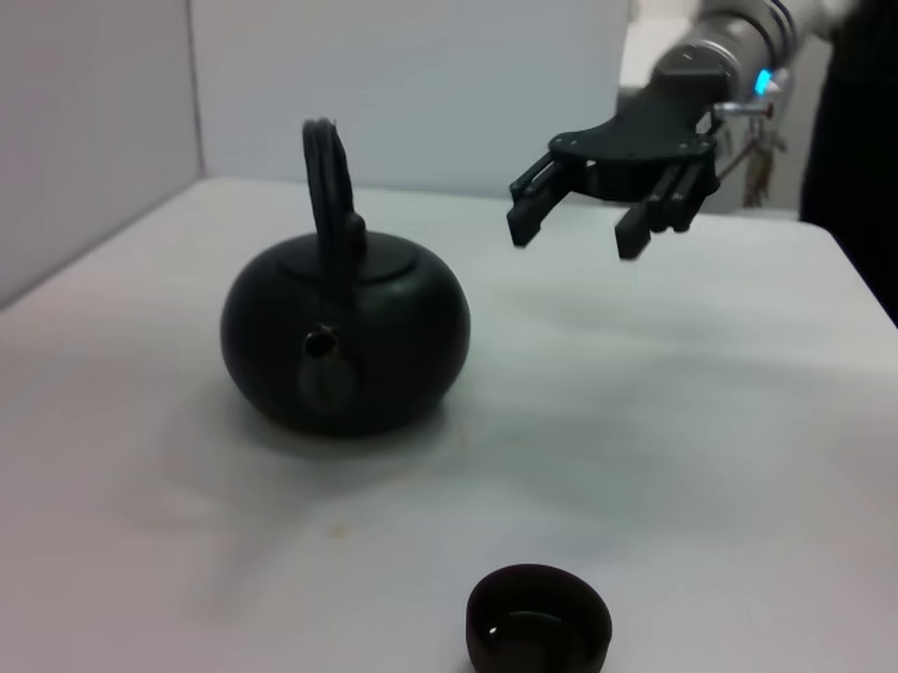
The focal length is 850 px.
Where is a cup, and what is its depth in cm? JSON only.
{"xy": [540, 623], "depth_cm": 32.5}
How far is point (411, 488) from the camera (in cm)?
40.7
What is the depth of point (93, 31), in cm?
64.2
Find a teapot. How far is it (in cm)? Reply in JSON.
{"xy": [344, 338], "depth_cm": 38.9}
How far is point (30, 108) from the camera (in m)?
0.58
